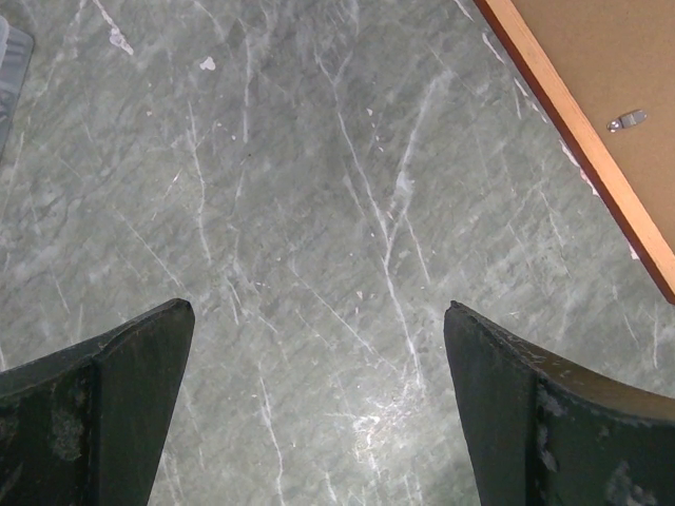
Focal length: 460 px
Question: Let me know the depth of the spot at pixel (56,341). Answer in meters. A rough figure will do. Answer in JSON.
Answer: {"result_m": 0.40}

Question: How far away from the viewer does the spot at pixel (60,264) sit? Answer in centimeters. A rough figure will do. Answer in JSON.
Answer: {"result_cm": 39}

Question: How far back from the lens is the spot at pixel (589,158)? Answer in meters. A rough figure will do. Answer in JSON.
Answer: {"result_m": 0.33}

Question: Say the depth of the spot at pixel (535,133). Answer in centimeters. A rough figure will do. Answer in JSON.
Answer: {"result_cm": 34}

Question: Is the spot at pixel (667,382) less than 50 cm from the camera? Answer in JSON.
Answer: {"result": true}

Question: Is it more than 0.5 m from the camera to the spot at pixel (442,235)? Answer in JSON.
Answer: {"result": false}

